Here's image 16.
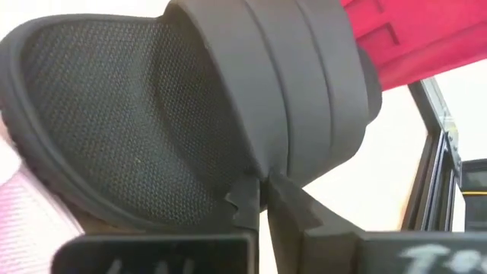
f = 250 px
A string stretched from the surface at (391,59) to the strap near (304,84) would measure 181 mm.
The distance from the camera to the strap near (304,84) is 111 mm.
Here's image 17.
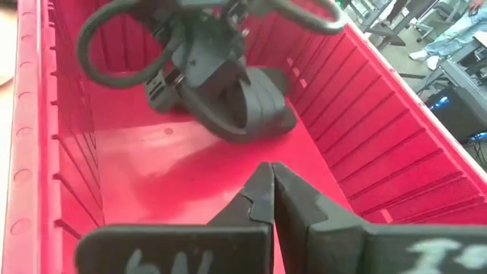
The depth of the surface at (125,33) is 408 mm.
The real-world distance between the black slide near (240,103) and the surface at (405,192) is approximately 287 mm.
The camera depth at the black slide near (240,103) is 328 mm.
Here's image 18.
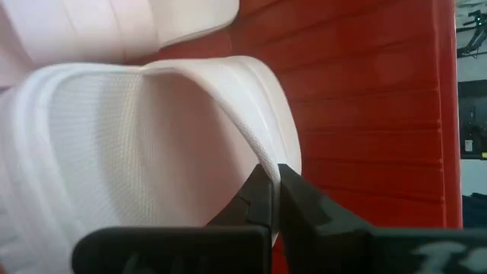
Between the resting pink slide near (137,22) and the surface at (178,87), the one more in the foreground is the surface at (178,87).
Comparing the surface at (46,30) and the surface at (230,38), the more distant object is the surface at (230,38).
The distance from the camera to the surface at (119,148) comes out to 137 mm.
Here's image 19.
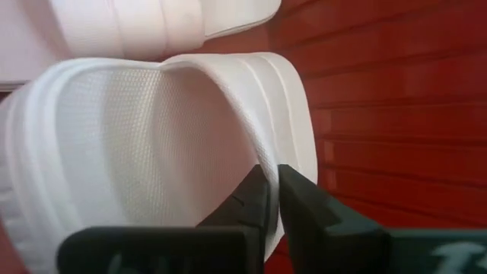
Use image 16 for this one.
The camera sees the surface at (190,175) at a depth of 106 mm.
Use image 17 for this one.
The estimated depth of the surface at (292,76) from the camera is 552 mm.
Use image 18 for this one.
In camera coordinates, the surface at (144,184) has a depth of 141 mm.
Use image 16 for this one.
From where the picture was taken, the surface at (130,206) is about 97 mm away.
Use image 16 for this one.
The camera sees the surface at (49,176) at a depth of 92 mm.
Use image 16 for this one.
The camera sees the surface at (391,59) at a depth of 239 mm.
